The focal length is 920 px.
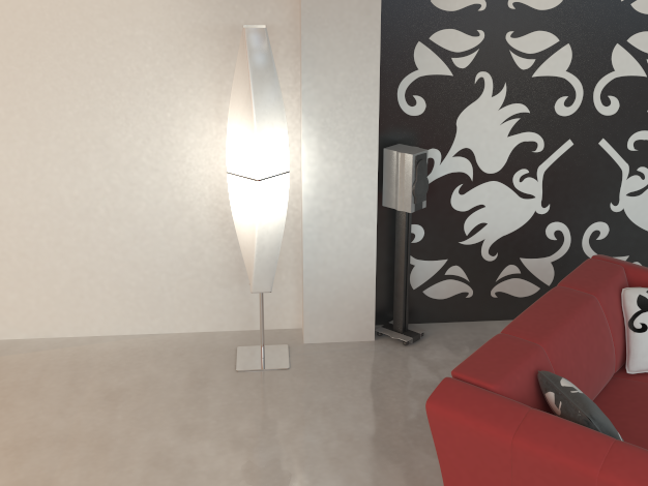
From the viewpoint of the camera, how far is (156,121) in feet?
16.1

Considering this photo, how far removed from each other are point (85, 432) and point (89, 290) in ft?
3.49

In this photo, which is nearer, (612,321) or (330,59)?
(612,321)

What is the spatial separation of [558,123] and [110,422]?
2.84 m

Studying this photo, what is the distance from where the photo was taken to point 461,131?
5039 millimetres

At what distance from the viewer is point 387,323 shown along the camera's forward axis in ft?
17.6

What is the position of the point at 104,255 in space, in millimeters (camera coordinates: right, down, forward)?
(-1198, 69, 5159)

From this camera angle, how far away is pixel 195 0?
4.71 metres

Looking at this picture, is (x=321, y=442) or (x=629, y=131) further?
(x=629, y=131)

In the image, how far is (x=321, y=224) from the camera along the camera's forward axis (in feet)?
16.3

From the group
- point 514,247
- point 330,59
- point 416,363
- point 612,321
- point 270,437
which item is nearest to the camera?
point 612,321

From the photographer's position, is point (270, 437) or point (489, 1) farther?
point (489, 1)

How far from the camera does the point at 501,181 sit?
516cm

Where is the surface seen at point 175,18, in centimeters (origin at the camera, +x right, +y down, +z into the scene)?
(-75, -115, 474)

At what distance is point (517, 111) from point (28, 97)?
258 cm

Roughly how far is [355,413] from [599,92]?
2.23 metres

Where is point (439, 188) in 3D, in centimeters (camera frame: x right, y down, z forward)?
(65, -31, 515)

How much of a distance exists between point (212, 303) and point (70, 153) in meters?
1.13

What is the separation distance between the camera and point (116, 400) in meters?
4.65

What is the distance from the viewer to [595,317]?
12.9 ft

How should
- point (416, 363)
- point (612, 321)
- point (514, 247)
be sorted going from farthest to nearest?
1. point (514, 247)
2. point (416, 363)
3. point (612, 321)

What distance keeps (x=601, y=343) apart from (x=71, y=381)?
2666mm

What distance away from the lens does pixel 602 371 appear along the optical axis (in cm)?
390
